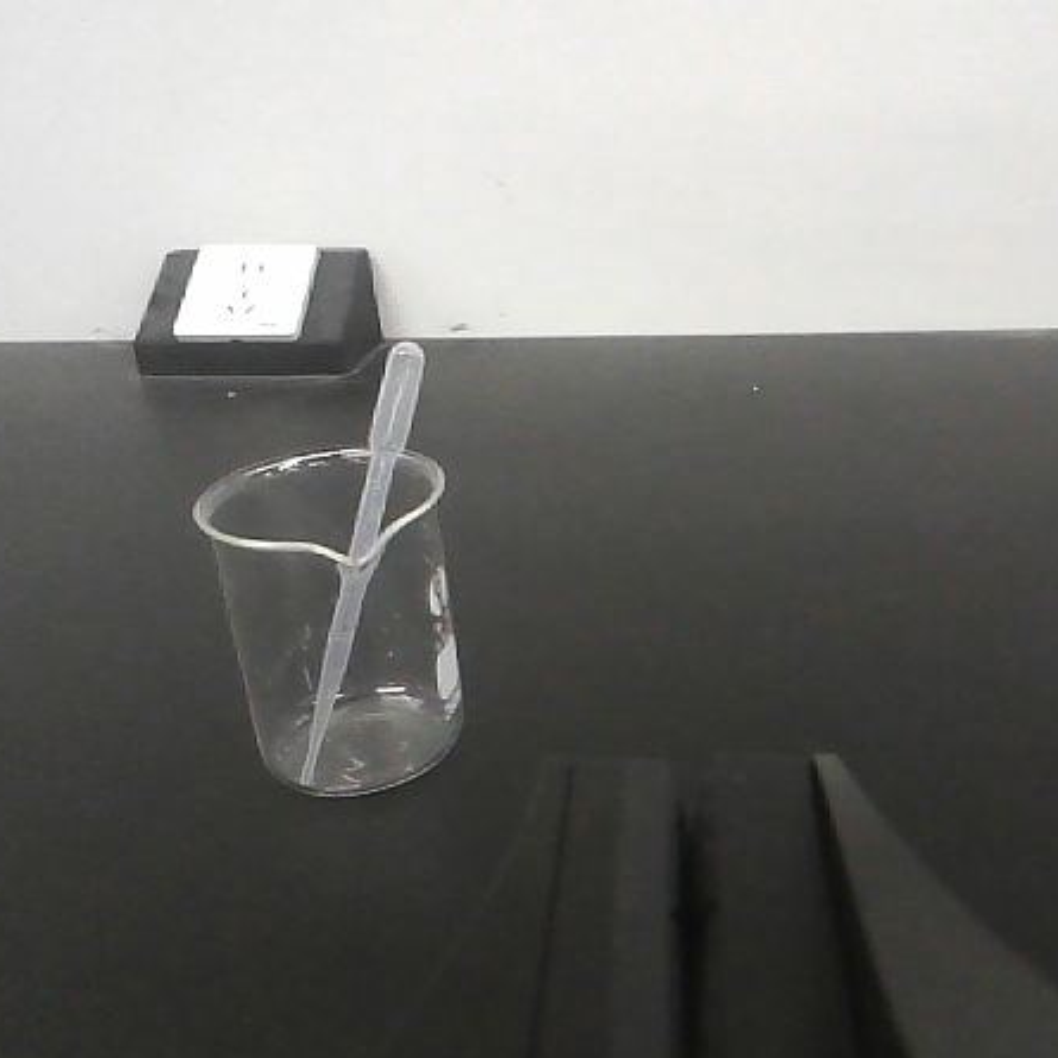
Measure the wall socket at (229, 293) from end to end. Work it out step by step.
Real size: about 8.8 cm
Edge pixels: (184, 293), (310, 293)
Size in pixels = 310 - 184 = 126 px
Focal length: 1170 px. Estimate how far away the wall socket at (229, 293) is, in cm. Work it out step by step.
Depth = focal length * real size / size in pixels = 1170 * 8.8 / 126 = 81.7 cm
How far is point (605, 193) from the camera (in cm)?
84.2
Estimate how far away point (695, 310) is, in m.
0.877
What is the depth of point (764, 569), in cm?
53.3
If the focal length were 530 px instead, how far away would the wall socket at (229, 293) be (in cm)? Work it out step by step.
Depth = focal length * real size / size in pixels = 530 * 8.8 / 126 = 37.0 cm
